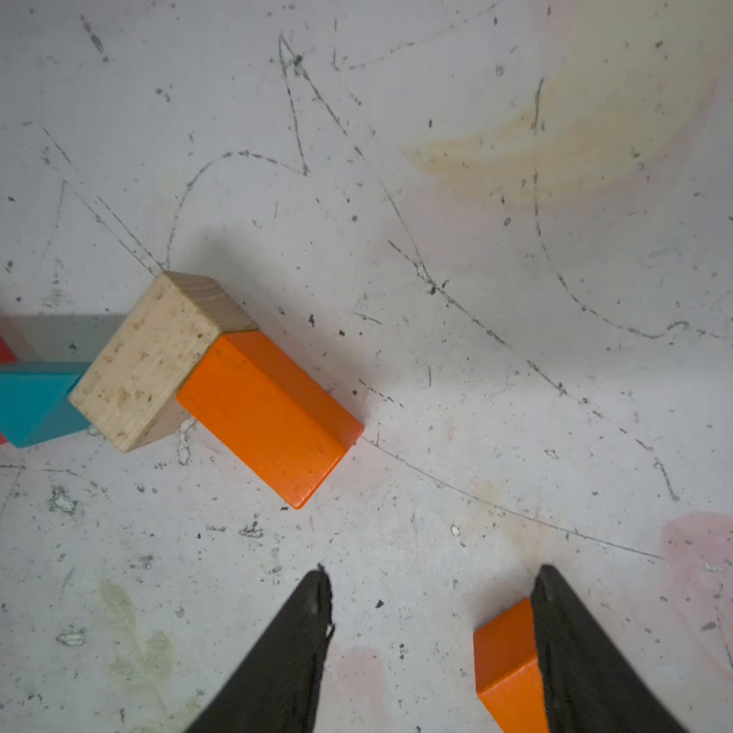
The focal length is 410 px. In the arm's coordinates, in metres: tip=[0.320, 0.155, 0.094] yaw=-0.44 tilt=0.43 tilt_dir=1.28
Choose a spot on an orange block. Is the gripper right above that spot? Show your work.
Orange block: pixel (250, 395)
Going straight down, the gripper lands at: (441, 480)
Gap right in the picture ≈ -0.067 m
Gap up in the picture ≈ 0.037 m
Picture right, in the arm's axes = (cos(yaw), sin(yaw)) = (cos(-0.44), sin(-0.44)) = (0.905, -0.426)
Picture up, in the arm's axes = (-sin(yaw), cos(yaw)) = (0.426, 0.905)
Move = gap right × picture right + gap up × picture up = -0.067 × (0.905, -0.426) + 0.037 × (0.426, 0.905) = (-0.045, 0.062) m
New position = tip + move = (0.320, 0.155) + (-0.045, 0.062) = (0.275, 0.217) m
Length of the move = √((-0.045)² + 0.062²) = 0.077 m
Lined up (within 0.02 m)? 0.077 ≥ 0.02, so no
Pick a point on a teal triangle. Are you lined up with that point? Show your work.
Teal triangle: pixel (18, 393)
Going straight down, the gripper lands at: (441, 480)
Gap right in the picture ≈ -0.157 m
Gap up in the picture ≈ 0.035 m
Picture right, in the arm's axes = (cos(yaw), sin(yaw)) = (cos(-0.44), sin(-0.44)) = (0.905, -0.426)
Picture up, in the arm's axes = (-sin(yaw), cos(yaw)) = (0.426, 0.905)
Move = gap right × picture right + gap up × picture up = -0.157 × (0.905, -0.426) + 0.035 × (0.426, 0.905) = (-0.127, 0.099) m
New position = tip + move = (0.320, 0.155) + (-0.127, 0.099) = (0.193, 0.254) m
Length of the move = √((-0.127)² + 0.099²) = 0.161 m
Lined up (within 0.02 m)? 0.161 ≥ 0.02, so no
